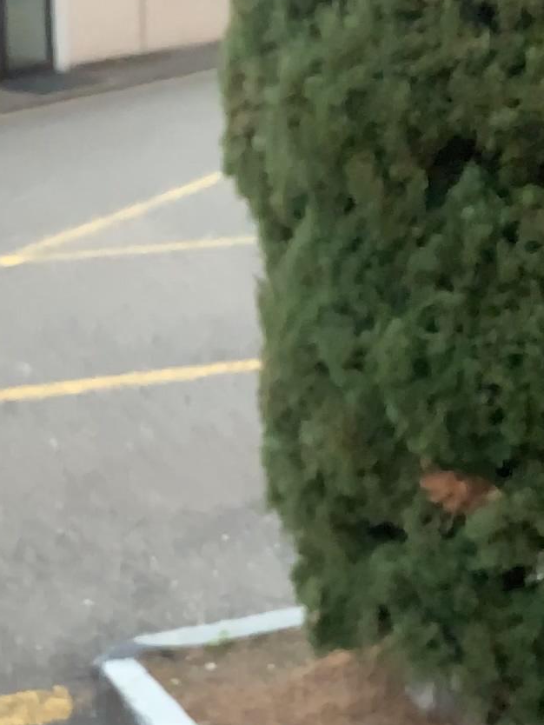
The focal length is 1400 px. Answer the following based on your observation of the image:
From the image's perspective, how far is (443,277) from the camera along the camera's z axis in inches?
78.9

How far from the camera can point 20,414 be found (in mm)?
4729

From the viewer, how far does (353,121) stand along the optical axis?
1.98 meters

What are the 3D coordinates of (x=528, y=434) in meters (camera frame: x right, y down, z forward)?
(0.38, 0.11, 2.10)

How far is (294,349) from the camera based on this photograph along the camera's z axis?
7.37ft

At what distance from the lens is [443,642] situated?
230cm

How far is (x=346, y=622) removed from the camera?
238 cm

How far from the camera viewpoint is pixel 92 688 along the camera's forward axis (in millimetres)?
2905

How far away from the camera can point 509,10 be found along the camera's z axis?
6.20 feet

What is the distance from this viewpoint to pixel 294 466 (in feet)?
7.78
